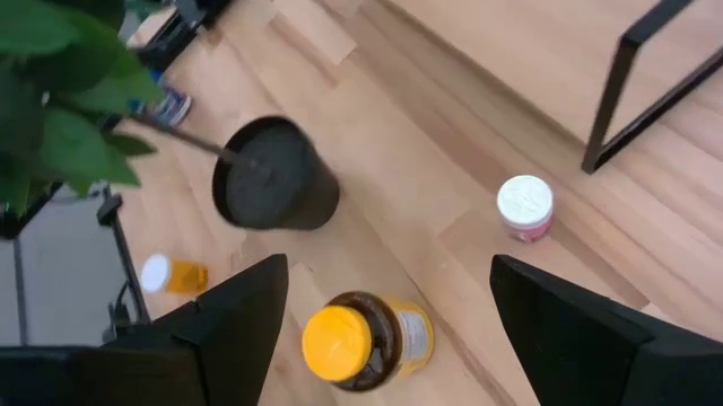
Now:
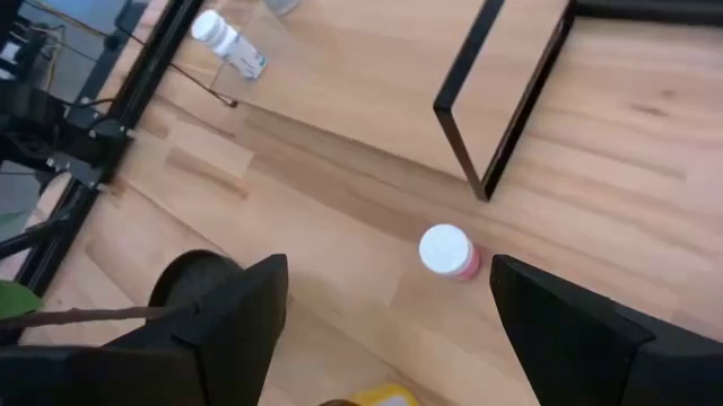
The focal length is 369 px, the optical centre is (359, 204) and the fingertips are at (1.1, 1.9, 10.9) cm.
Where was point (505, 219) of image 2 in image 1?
[593, 198]
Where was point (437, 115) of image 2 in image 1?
[619, 48]
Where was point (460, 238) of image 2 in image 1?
[547, 195]
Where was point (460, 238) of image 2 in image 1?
[547, 195]
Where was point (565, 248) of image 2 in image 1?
[641, 249]
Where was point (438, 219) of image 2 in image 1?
[521, 171]
